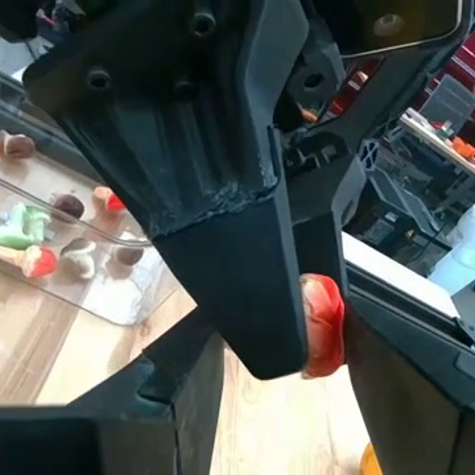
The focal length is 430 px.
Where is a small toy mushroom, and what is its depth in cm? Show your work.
Position in the image: (75, 252)
Opposite edges: (70, 242), (95, 270)
Apparent size = sqrt((95 - 70)**2 + (270 - 242)**2) = 38 px
Actual size ~ 2.9 cm
Depth = focal length * actual size / apparent size = 430 * 2.9 / 38 = 32.8 cm
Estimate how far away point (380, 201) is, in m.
2.10
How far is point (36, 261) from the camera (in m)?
0.31
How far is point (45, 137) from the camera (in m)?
0.42
